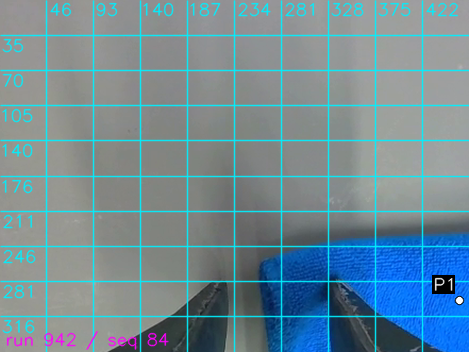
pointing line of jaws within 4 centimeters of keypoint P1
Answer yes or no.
No
